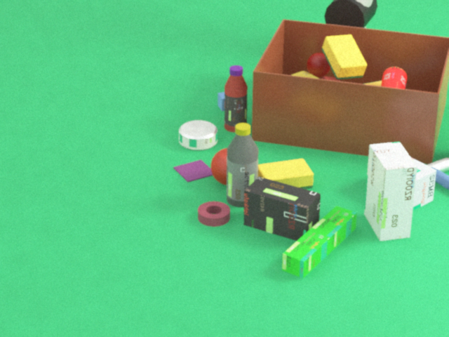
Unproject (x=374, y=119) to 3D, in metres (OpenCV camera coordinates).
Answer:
(0.321, -0.106, 2.511)

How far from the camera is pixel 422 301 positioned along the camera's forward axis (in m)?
2.103

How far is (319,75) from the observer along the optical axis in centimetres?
273.4

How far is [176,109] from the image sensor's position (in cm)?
274.7

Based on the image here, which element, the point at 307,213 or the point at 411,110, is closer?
the point at 307,213

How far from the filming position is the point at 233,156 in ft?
7.617

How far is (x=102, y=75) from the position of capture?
2.902 m

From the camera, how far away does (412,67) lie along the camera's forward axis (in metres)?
2.751

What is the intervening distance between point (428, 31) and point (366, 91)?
735 mm

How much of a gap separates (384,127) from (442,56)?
1.024 feet

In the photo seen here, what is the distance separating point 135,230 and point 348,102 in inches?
21.79

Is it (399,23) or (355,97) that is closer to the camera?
(355,97)

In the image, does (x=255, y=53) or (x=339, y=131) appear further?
(x=255, y=53)

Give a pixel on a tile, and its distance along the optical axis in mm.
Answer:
(193, 170), 2493 mm

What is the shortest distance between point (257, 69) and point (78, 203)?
1.644ft

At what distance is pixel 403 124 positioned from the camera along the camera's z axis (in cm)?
250.0

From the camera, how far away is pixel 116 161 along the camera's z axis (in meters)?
2.534

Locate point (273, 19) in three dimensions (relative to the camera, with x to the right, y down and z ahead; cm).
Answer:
(13.6, -40.9, 321.5)
